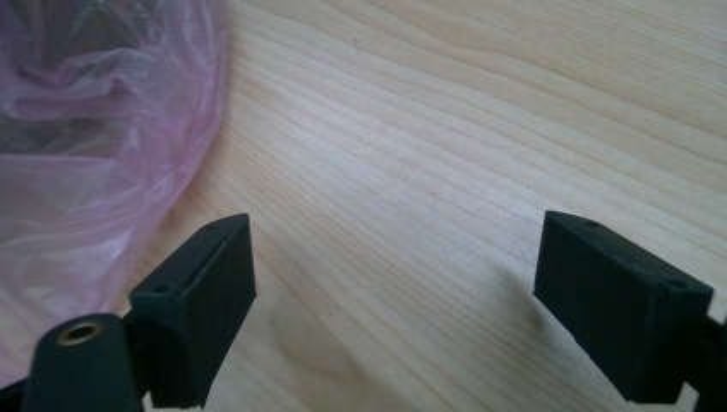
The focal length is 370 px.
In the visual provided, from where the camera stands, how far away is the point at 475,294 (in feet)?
0.356

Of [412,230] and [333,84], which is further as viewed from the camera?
[333,84]

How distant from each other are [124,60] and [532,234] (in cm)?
16.9

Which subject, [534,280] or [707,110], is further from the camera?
[707,110]

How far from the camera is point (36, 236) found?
0.415ft

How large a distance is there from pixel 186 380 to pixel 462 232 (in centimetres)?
8.4

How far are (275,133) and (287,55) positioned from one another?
0.132 ft

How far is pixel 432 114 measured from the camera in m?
0.138

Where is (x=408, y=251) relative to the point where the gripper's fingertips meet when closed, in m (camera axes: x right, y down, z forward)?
(0.005, 0.008, 0.003)

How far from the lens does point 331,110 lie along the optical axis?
142mm

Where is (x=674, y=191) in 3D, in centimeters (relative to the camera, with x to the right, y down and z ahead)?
(9.9, -0.5, 11.7)

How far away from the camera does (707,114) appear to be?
0.423ft

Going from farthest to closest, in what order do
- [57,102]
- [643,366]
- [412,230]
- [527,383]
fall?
[57,102] > [412,230] > [527,383] > [643,366]

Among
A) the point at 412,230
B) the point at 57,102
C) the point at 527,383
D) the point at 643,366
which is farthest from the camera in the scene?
the point at 57,102

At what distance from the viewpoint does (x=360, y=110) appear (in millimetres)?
141

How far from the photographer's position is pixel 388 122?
0.138 meters

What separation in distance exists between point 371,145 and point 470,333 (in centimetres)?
7.0

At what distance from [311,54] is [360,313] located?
0.356 ft

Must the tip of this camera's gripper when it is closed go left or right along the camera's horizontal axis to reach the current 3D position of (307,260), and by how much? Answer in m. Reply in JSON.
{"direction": "left", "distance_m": 0.026}

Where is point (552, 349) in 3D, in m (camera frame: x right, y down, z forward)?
(0.052, 0.039, 0.100)

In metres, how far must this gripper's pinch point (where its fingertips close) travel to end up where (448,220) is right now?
0.020

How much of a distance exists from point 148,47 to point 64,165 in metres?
0.067

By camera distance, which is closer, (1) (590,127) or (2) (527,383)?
(2) (527,383)

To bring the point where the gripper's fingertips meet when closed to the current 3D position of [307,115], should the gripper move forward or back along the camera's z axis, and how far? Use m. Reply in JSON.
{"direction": "forward", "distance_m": 0.030}

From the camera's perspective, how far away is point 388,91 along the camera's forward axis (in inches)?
5.68

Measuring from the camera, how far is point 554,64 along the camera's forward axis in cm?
14.4

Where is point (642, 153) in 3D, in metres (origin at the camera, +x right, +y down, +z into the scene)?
(0.094, -0.017, 0.124)
